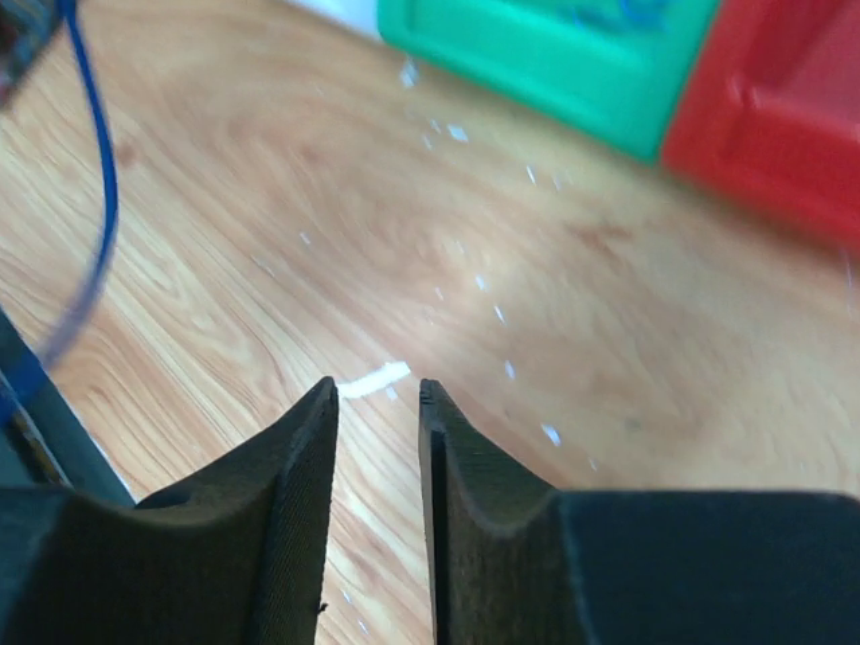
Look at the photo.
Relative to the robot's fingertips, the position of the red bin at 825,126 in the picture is higher.
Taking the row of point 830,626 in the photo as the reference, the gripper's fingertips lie above it.
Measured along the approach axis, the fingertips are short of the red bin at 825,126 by 4cm.
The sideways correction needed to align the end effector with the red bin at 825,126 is 11cm right.
